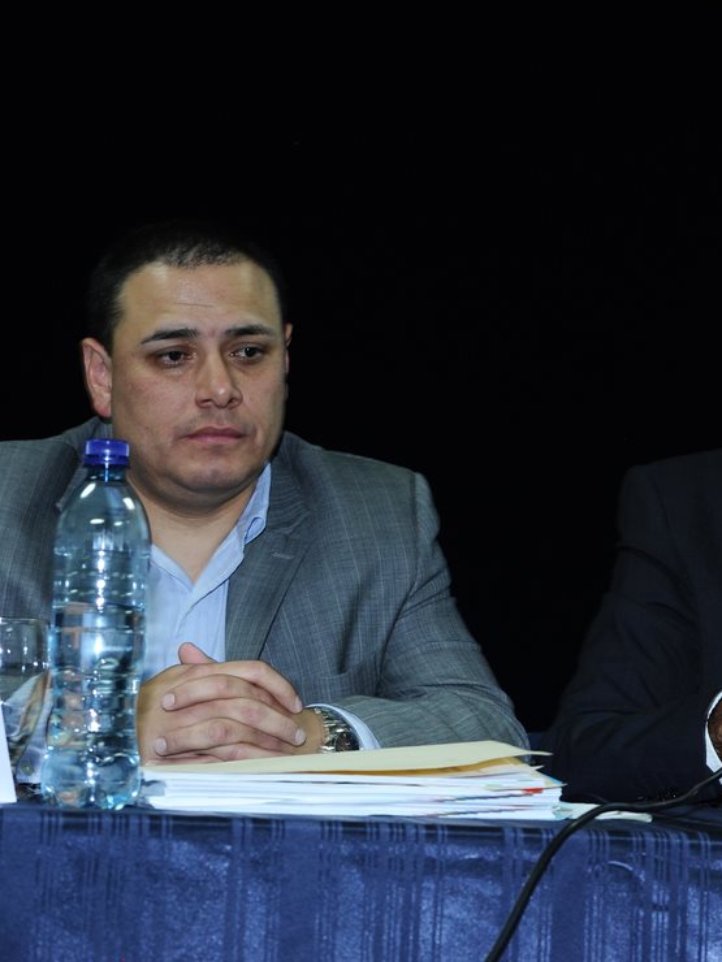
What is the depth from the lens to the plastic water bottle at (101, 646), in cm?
304.1
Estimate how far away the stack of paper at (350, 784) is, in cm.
292.7
